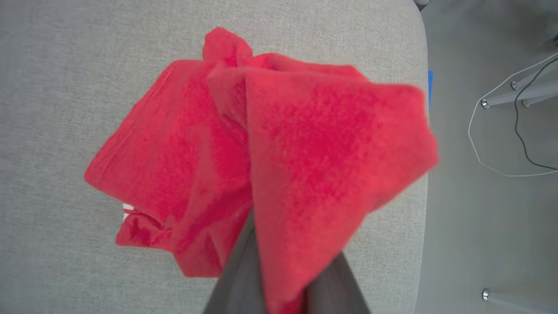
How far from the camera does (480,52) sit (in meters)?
0.966

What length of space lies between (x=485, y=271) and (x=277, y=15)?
120.8 cm

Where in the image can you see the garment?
(305, 153)

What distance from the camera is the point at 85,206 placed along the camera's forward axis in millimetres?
175

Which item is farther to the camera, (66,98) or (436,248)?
(436,248)

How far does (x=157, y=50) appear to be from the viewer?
198 mm

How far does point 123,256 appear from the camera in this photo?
0.180m

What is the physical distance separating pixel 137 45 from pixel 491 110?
52.33 inches

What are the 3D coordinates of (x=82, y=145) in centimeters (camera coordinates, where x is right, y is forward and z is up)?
(-16.5, 17.7, 0.9)

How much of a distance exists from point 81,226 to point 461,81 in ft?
4.277

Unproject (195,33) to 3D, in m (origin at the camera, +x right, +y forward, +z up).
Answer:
(-0.080, 0.208, 0.121)

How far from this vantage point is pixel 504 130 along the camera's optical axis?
35.62 inches

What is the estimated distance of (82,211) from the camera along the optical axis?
0.175 meters

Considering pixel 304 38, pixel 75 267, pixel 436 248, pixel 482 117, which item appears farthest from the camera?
pixel 482 117

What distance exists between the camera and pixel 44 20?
0.181 m

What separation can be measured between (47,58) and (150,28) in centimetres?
9.2

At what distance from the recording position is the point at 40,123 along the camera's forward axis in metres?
0.172

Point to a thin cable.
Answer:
(516,123)

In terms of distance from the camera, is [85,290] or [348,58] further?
[348,58]
